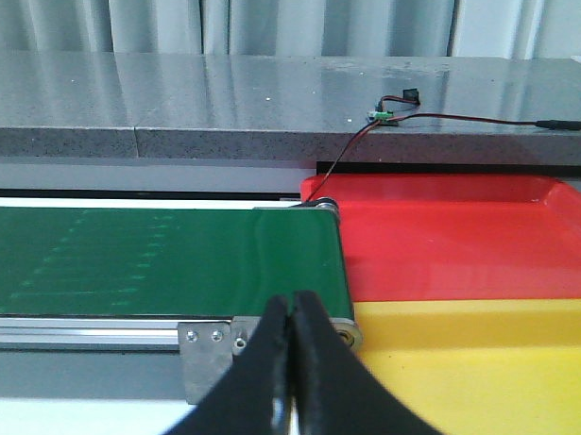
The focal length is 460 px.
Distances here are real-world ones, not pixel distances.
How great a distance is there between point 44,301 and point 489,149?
1.595ft

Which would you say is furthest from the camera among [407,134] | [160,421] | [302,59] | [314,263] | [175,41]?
[175,41]

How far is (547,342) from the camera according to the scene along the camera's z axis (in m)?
0.36

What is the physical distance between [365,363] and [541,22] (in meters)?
1.05

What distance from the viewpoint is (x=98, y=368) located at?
349 millimetres

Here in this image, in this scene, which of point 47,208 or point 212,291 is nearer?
point 212,291

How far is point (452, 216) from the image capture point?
0.56 m

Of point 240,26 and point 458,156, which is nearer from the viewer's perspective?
point 458,156

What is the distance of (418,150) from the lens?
21.93 inches

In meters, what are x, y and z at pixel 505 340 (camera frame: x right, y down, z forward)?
(0.165, 0.094, 0.363)

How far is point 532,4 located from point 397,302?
3.270ft

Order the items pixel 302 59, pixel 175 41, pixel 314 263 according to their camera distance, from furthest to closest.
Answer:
pixel 175 41 → pixel 302 59 → pixel 314 263

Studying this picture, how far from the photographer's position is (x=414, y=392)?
0.33 m

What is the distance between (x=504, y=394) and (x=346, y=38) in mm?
980

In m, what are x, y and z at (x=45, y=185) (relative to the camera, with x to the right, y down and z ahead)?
(-0.319, -0.042, 0.608)

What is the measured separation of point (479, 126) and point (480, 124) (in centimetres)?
1.1

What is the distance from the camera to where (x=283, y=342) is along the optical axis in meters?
0.09

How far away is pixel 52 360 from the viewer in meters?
0.35

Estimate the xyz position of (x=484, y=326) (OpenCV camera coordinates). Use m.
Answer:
(0.147, 0.083, 0.361)

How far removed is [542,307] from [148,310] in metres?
0.29

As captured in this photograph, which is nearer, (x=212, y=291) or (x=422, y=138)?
(x=212, y=291)

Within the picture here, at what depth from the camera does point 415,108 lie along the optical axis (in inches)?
25.63

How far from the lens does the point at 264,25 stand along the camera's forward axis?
112.6 centimetres
